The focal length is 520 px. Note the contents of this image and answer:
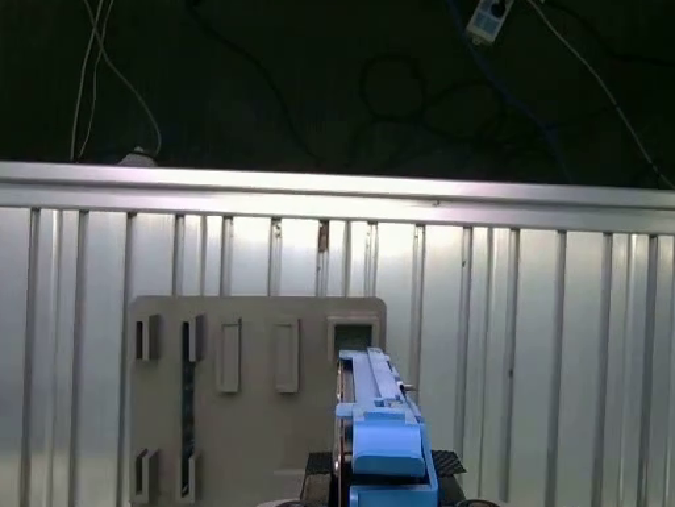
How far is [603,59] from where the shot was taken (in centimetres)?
128.9

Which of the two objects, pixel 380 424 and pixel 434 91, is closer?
pixel 380 424

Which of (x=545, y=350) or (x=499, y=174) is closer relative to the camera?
(x=545, y=350)

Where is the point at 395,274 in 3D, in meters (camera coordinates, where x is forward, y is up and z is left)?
(0.435, -0.018, -0.048)

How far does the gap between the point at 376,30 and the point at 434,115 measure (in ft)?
0.815

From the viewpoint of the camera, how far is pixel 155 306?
0.422 m

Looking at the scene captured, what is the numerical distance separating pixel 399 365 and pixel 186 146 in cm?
101.9

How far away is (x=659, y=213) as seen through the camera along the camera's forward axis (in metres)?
0.437

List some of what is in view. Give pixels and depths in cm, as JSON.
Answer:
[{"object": "disk", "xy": [380, 433], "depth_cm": 13.3}]

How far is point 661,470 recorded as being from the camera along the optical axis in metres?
0.428

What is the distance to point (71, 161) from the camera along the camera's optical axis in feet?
4.238

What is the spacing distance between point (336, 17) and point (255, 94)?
0.883 ft

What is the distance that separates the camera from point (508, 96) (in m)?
1.283

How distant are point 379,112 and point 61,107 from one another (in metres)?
0.780

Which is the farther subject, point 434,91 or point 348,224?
point 434,91

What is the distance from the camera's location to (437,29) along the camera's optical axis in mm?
1286

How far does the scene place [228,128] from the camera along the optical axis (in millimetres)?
1287

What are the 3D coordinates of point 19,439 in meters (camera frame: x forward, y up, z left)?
(0.426, -0.154, 0.264)
